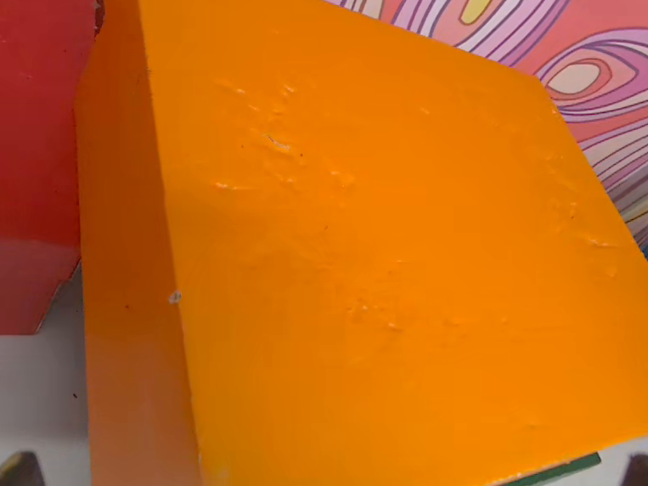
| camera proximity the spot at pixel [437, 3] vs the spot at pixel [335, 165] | the spot at pixel [335, 165] |
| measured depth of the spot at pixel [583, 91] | 28.4 inches |
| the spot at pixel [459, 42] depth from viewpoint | 24.6 inches |
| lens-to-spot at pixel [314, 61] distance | 11.3 inches |
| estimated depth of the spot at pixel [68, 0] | 14.7 inches |
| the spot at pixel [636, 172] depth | 34.3 inches |
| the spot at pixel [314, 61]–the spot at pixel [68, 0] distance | 8.0 inches |
